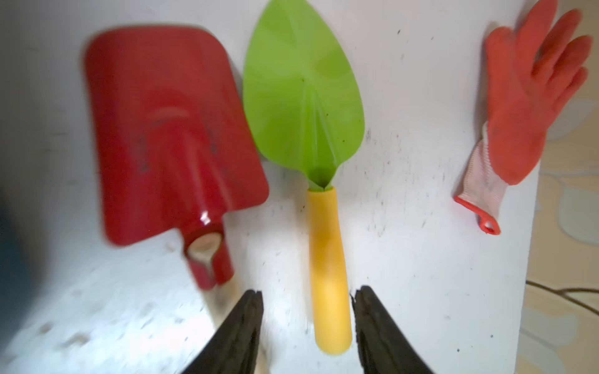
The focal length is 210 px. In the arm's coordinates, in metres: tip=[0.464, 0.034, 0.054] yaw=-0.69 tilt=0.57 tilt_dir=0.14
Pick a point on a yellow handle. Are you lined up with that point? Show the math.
Yellow handle: at (327, 259)
Spot straight below the gripper: (276, 260)
Gap right in the picture ≈ 0.024 m
Gap up in the picture ≈ 0.007 m
Picture right, in the arm's axes = (cos(yaw), sin(yaw)) = (cos(-0.69), sin(-0.69)) = (0.771, -0.637)
Picture up, in the arm's axes = (-sin(yaw), cos(yaw)) = (0.637, 0.771)
Move = gap right · picture right + gap up · picture up = 0.024 · (0.771, -0.637) + 0.007 · (0.637, 0.771) = (0.023, -0.010) m
New position = tip + move = (0.464, 0.034) + (0.023, -0.010) = (0.487, 0.024) m
Length of the move = √(0.023² + (-0.010)²) = 0.025 m
Lined up (within 0.02 m)? 0.025 ≥ 0.02, so no
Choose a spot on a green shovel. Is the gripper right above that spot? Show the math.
Green shovel: at (302, 103)
Spot straight below the gripper: (276, 260)
Gap right in the picture ≈ 0.010 m
Gap up in the picture ≈ 0.093 m
Picture right, in the arm's axes = (cos(yaw), sin(yaw)) = (cos(-0.69), sin(-0.69)) = (0.771, -0.637)
Picture up, in the arm's axes = (-sin(yaw), cos(yaw)) = (0.637, 0.771)
Move = gap right · picture right + gap up · picture up = 0.010 · (0.771, -0.637) + 0.093 · (0.637, 0.771) = (0.067, 0.065) m
New position = tip + move = (0.464, 0.034) + (0.067, 0.065) = (0.531, 0.099) m
Length of the move = √(0.067² + 0.065²) = 0.093 m
Lined up (within 0.02 m)? 0.093 ≥ 0.02, so no
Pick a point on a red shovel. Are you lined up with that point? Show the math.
Red shovel: at (182, 172)
Spot straight below the gripper: (276, 260)
Gap right in the picture ≈ -0.051 m
Gap up in the picture ≈ 0.055 m
Picture right, in the arm's axes = (cos(yaw), sin(yaw)) = (cos(-0.69), sin(-0.69)) = (0.771, -0.637)
Picture up, in the arm's axes = (-sin(yaw), cos(yaw)) = (0.637, 0.771)
Move = gap right · picture right + gap up · picture up = -0.051 · (0.771, -0.637) + 0.055 · (0.637, 0.771) = (-0.004, 0.075) m
New position = tip + move = (0.464, 0.034) + (-0.004, 0.075) = (0.460, 0.109) m
Length of the move = √((-0.004)² + 0.075²) = 0.075 m
Lined up (within 0.02 m)? 0.075 ≥ 0.02, so no
